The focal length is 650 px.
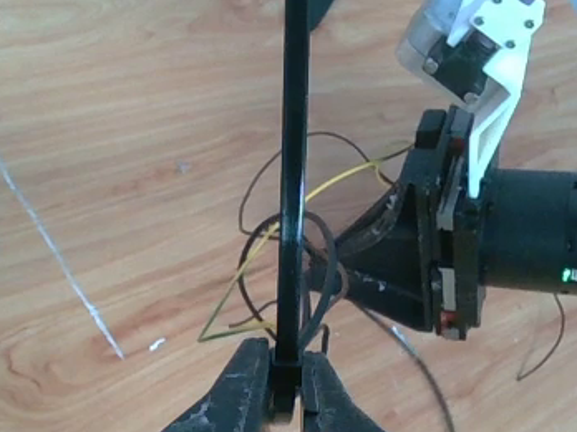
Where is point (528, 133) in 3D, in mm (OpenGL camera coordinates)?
(196, 67, -539)

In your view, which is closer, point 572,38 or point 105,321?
point 105,321

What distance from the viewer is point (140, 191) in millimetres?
363

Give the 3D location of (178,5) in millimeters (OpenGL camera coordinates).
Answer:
(-71, 135, -431)

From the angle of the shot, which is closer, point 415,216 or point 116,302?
point 415,216

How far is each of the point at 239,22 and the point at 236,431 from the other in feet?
1.292

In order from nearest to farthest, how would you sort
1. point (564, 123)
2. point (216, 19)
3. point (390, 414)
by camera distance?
point (390, 414)
point (216, 19)
point (564, 123)

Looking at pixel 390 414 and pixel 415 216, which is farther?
pixel 390 414

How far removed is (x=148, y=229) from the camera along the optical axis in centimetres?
35.6

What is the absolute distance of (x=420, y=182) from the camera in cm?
27.5

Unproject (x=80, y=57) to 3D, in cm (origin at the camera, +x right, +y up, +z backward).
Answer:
(-12.0, 9.1, -38.3)

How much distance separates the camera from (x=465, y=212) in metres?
0.264

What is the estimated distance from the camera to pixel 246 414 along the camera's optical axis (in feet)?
0.319

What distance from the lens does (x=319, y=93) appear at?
0.454m

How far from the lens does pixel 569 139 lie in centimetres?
56.2

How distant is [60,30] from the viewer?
0.385 metres

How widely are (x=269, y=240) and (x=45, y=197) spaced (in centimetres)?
12.7

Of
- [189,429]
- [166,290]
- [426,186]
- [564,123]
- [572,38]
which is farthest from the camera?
[572,38]

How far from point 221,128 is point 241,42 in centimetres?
7.2

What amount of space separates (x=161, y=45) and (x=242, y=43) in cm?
5.8

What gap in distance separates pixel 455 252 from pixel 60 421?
197 millimetres

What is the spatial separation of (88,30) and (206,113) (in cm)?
8.3

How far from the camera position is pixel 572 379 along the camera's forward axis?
448mm
